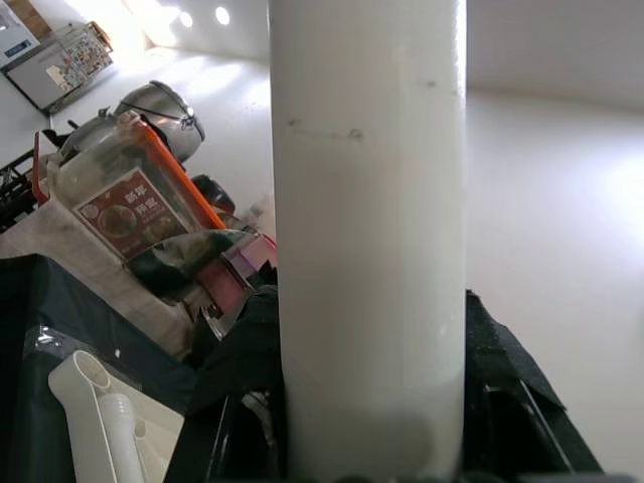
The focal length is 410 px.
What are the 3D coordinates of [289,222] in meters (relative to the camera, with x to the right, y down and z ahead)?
(-0.006, -0.003, 0.061)

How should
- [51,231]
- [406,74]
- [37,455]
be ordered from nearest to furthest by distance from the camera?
[406,74]
[37,455]
[51,231]

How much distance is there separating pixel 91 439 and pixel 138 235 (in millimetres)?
728

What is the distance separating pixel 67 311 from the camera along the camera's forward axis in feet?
1.917

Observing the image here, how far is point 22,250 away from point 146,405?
613 millimetres

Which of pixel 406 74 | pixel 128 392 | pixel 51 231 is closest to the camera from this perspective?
pixel 406 74

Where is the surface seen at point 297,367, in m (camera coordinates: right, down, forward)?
(-0.004, 0.018, 0.061)

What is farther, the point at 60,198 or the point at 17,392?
the point at 60,198

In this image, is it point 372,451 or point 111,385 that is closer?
point 372,451

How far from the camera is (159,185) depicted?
3.400 ft

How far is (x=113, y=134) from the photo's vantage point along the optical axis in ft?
3.409

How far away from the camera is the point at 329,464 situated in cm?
6.0

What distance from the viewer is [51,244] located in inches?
36.23

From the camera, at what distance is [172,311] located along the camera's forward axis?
1.159 m

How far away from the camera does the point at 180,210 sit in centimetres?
109.5

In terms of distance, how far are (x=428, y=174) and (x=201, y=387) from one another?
46 mm

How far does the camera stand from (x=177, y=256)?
1121 mm

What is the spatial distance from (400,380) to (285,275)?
0.023 m

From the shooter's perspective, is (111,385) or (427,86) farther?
(111,385)

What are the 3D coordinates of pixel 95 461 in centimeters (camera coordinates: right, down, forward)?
(-21.1, 19.9, 37.6)

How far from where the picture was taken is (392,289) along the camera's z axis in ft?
0.184

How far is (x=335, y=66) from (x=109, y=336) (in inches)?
28.10

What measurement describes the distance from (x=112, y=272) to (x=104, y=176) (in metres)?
0.234
